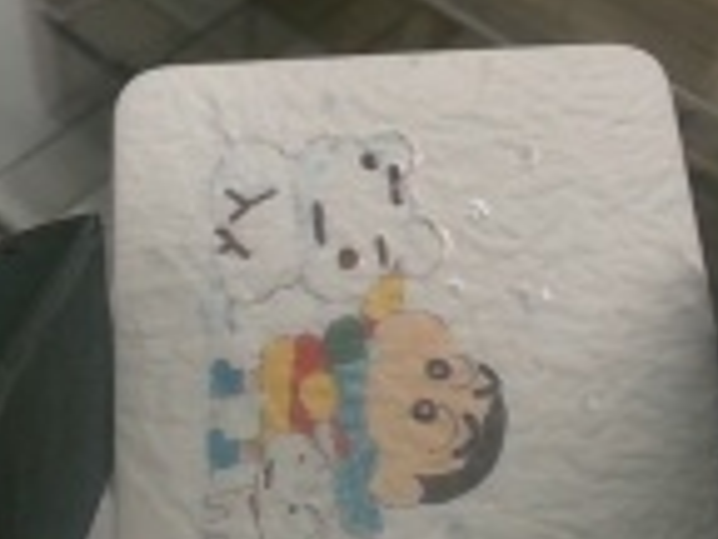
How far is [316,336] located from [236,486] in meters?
0.013

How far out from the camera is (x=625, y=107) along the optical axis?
0.096m

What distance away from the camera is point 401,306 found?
0.089 metres

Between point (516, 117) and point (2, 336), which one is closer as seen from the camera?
point (2, 336)

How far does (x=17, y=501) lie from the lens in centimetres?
6.9

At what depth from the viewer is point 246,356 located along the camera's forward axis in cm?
8.8

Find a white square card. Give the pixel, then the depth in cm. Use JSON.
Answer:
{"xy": [406, 336], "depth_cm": 8.9}

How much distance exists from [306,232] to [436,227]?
11 mm

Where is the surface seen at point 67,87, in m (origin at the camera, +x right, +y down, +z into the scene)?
(-0.075, -0.047, 0.275)

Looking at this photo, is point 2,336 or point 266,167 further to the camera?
point 266,167

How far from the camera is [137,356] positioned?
89 mm

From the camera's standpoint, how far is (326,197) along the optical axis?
0.092 metres

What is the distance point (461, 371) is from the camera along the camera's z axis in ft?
0.288

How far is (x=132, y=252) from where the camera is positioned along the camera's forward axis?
0.091 metres

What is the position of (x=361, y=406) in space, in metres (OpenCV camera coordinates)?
(0.000, 0.011, 0.087)

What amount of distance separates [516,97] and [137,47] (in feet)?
0.521
